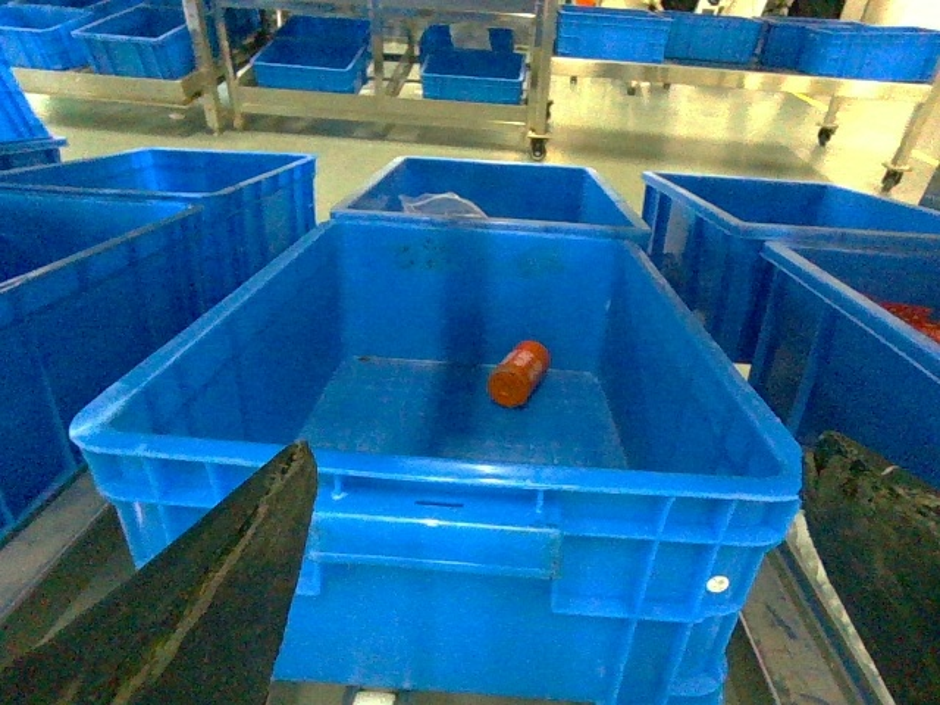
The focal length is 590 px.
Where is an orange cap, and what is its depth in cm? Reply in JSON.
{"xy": [517, 375], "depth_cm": 58.7}
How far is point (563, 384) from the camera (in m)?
0.648
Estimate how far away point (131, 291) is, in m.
0.546
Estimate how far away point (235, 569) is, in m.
0.074
